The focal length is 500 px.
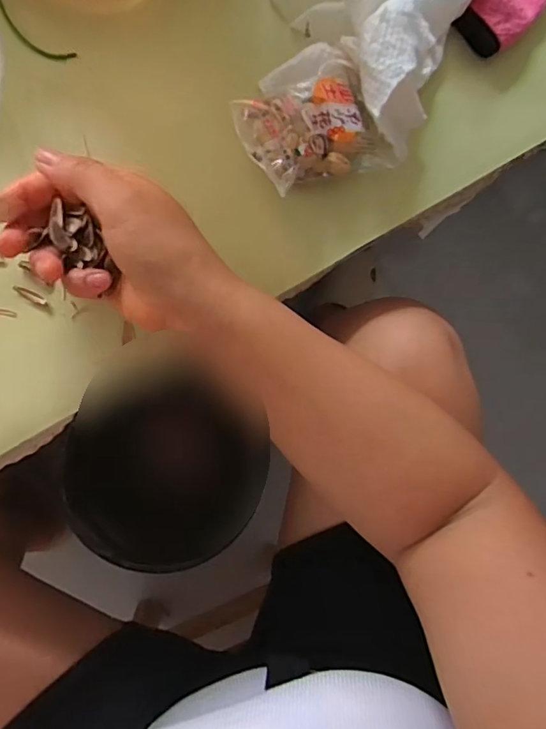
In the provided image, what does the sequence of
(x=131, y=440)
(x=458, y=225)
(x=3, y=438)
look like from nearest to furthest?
(x=3, y=438)
(x=131, y=440)
(x=458, y=225)

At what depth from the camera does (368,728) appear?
0.933 feet

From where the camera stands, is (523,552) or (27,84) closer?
(523,552)

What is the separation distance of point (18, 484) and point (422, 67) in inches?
26.29

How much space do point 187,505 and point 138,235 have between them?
38.8 cm

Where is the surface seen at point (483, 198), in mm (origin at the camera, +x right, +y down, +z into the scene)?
(623, -491, 1496)

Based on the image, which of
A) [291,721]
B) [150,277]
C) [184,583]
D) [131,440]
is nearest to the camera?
[150,277]

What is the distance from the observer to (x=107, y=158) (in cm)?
34.0

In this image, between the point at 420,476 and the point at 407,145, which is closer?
the point at 420,476

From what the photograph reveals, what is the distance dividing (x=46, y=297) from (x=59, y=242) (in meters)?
0.054

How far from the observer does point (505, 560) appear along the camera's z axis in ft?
0.882

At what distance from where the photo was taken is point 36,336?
0.328 m

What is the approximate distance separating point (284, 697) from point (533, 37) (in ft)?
1.603

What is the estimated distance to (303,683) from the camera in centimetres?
33.2

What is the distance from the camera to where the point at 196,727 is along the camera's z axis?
308mm

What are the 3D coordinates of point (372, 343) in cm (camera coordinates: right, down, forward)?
(7.3, -1.5, 36.8)

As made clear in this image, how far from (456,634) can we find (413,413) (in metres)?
0.118

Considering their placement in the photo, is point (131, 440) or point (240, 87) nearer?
point (240, 87)

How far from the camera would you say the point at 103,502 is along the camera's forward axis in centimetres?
56.5

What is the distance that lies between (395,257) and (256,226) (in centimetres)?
122.8

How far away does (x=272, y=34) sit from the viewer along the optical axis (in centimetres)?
34.8

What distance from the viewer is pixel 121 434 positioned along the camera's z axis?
564 mm

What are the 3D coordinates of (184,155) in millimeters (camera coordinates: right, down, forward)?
(-62, -145, 349)
